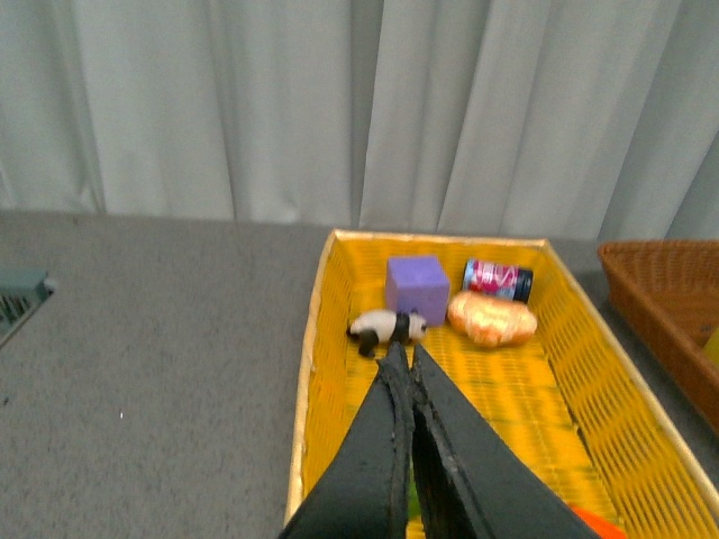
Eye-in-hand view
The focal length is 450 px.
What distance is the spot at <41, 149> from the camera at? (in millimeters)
650 millimeters
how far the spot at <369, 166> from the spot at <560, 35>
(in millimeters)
294 millimeters
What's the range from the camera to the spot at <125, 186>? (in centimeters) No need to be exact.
68 centimeters
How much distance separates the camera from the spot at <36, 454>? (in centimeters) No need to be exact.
37 centimeters
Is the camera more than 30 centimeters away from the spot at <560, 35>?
yes
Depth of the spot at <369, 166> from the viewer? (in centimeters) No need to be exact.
64 centimeters
